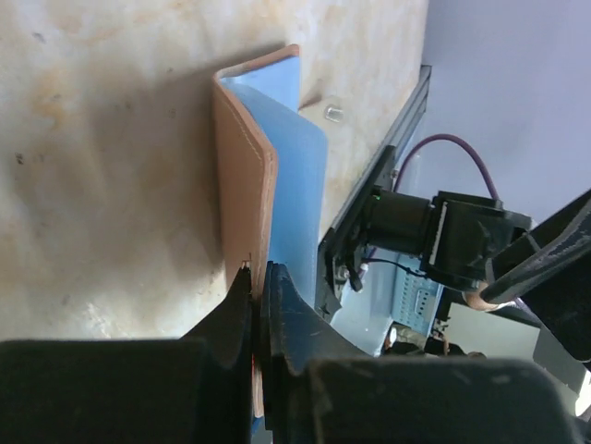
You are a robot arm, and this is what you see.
Looking at this photo, what's the depth of the surface at (444, 75)?
Options: 112.7 centimeters | 205.0 centimeters | 62.0 centimeters
=> 62.0 centimeters
Looking at this photo, what's the depth of the surface at (379, 203)?
Options: 62.4 centimeters | 28.2 centimeters | 42.0 centimeters | 19.0 centimeters
=> 42.0 centimeters
Looking at this photo, what's the depth of the surface at (70, 119)?
Options: 11.1 centimeters | 7.1 centimeters | 17.2 centimeters | 26.7 centimeters
=> 11.1 centimeters
Looking at this photo, what's the depth of the surface at (498, 402)?
Options: 1.8 centimeters | 3.3 centimeters
=> 3.3 centimeters
Looking at this photo, what's the depth of the surface at (93, 270)?
Options: 13.2 centimeters | 6.4 centimeters
=> 13.2 centimeters
Looking at this photo, what's the depth of the surface at (113, 326)?
Options: 10.4 centimeters | 20.6 centimeters | 28.9 centimeters | 14.6 centimeters
=> 14.6 centimeters
